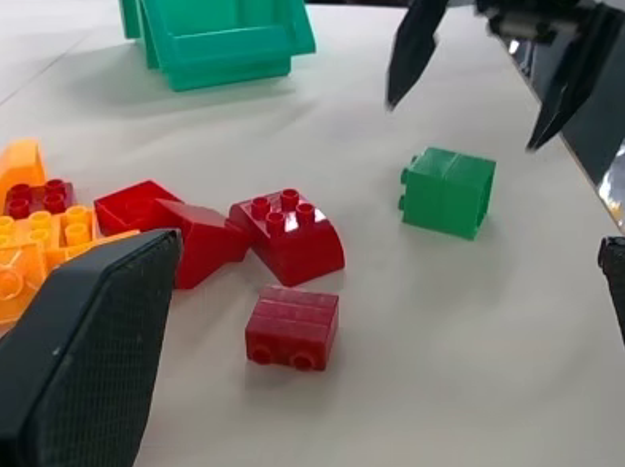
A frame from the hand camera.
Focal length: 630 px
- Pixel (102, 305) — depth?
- Pixel (102, 305) sits about 7.3 centimetres away.
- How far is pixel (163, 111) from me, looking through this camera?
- It's about 47.1 centimetres away.
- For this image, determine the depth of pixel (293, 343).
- I'd estimate 23.4 centimetres.
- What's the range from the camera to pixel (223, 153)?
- 40.6 centimetres, roughly.
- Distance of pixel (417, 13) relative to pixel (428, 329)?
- That's roughly 17.9 centimetres.
